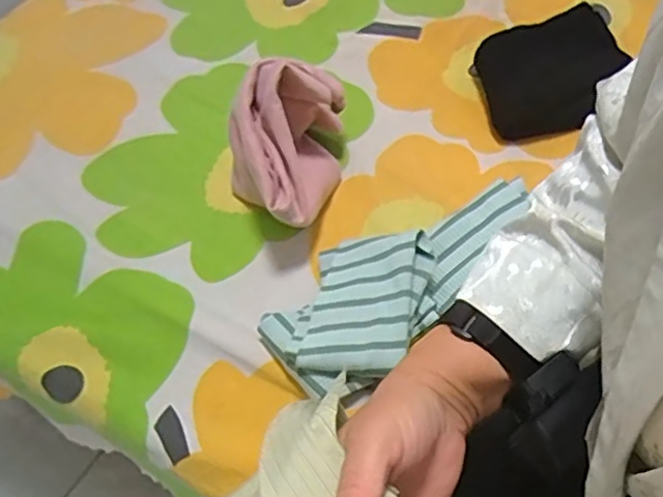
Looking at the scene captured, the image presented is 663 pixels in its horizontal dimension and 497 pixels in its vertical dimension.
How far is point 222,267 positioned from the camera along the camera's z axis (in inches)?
28.07

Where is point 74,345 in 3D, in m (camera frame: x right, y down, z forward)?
(-0.249, 0.100, 0.690)

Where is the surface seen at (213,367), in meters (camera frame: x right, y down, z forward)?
(-0.110, 0.116, 0.647)

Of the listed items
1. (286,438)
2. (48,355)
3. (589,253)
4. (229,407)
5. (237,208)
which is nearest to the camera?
(286,438)

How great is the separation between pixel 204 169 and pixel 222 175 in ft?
0.12

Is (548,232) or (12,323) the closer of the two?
(548,232)

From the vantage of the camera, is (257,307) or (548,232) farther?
(257,307)

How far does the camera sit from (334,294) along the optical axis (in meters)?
0.63

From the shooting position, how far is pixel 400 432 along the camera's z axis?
291 mm

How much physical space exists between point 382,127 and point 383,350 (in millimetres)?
324

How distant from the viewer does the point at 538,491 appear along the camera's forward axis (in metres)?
0.39

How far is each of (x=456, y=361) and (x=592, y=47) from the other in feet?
1.97

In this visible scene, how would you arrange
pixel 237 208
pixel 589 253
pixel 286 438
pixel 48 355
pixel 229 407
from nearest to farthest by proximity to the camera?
1. pixel 286 438
2. pixel 589 253
3. pixel 229 407
4. pixel 48 355
5. pixel 237 208

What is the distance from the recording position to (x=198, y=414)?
62.6 centimetres

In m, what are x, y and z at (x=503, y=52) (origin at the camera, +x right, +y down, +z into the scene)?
(0.212, -0.236, 0.798)

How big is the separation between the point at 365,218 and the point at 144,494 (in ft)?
2.27

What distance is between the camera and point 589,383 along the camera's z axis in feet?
1.07

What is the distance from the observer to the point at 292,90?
0.69 meters

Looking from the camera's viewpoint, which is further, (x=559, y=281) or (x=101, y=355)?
(x=101, y=355)

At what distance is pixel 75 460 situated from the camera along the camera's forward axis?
3.822 ft

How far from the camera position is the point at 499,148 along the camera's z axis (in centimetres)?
76.9

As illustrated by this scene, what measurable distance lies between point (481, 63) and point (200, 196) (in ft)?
1.20

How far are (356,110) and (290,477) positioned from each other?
554 mm
